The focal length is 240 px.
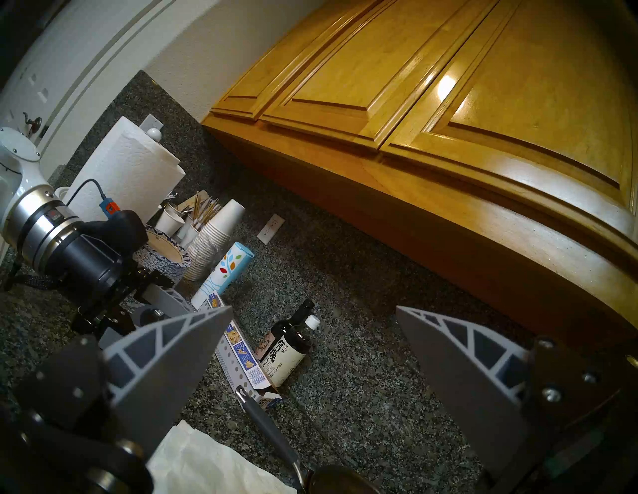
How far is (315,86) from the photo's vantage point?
23.20 inches

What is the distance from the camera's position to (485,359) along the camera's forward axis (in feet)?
0.205

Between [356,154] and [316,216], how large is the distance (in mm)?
382

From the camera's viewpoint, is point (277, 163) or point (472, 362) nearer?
point (472, 362)

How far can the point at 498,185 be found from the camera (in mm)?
272

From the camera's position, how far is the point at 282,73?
2.364ft

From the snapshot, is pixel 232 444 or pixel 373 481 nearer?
pixel 232 444

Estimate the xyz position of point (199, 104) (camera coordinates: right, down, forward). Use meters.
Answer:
(-0.483, -0.586, 0.933)

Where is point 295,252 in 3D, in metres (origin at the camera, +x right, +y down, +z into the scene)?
(-0.063, 0.022, 0.785)

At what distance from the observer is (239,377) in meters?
0.463

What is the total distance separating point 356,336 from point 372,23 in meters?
0.881

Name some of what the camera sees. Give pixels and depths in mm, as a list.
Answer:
- napkins [206,463]: 232 mm

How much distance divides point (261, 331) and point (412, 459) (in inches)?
19.80

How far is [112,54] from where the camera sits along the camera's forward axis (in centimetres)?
68.6

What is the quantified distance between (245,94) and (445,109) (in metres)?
0.709

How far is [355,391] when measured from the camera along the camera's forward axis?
0.522 metres

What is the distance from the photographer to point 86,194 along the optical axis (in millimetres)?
352
